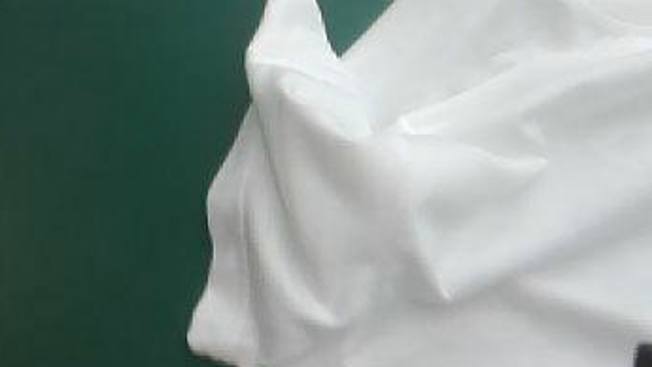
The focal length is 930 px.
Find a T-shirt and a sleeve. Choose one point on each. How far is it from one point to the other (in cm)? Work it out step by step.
T-shirt: at (598, 142), depth ≈ 39.5 cm
Sleeve: at (291, 205), depth ≈ 39.6 cm
Offset in the image plane ≈ 13.2 cm
Depth offset = 39.6 − 39.5 = 0.1 cm
Straight-line distance = √(offset in the image plane² + depth offset²) = √(13.2² + 0.1²) = 13.2 cm
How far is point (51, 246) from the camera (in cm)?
41.8
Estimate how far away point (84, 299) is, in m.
0.406
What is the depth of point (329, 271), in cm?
38.9
